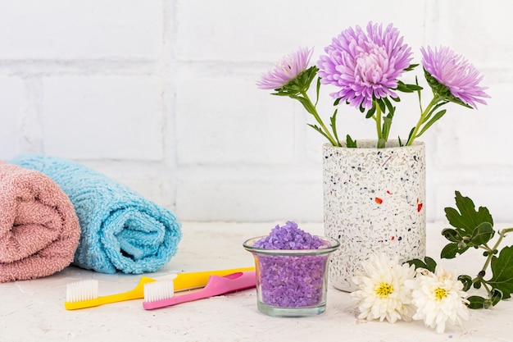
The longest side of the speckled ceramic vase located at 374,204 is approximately 11.9 centimetres.
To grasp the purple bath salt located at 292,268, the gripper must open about 6.4 centimetres.
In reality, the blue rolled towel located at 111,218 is 8.0 centimetres wide.
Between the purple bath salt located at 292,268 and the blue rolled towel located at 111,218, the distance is 18.7 centimetres.
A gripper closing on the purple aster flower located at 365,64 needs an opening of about 6.7 centimetres.
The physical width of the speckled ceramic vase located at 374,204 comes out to 8.0 centimetres.
